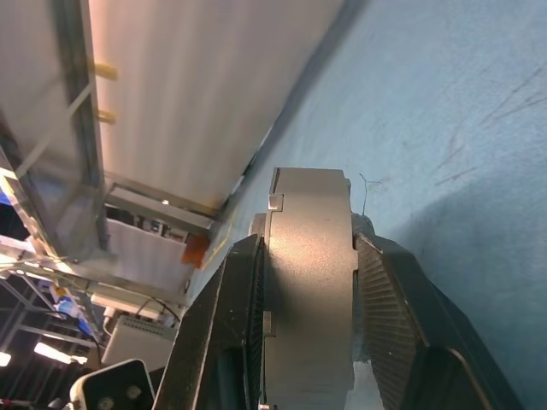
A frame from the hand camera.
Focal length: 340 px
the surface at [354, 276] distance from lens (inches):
3.5
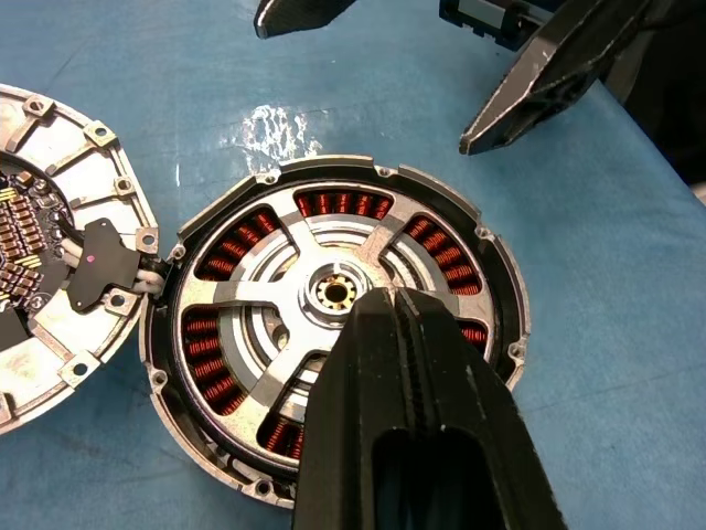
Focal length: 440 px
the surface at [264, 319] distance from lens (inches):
4.5
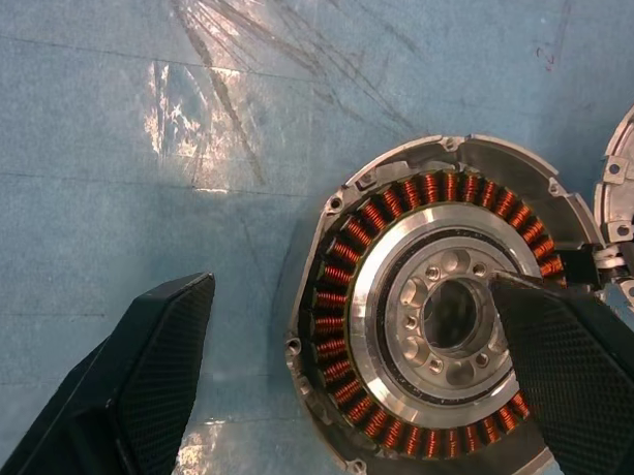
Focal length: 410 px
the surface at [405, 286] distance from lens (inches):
4.5
